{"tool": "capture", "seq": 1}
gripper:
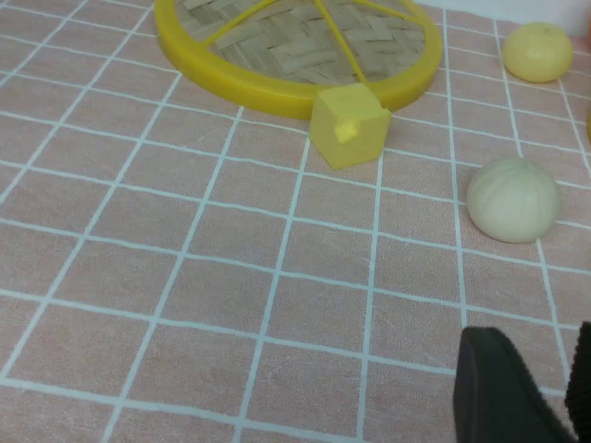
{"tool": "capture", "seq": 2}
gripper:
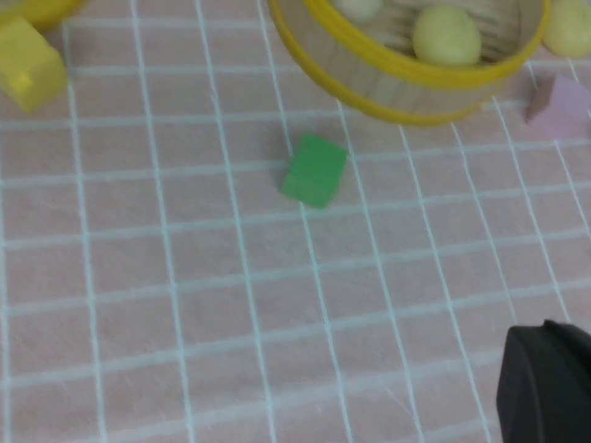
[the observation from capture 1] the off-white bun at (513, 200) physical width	52mm
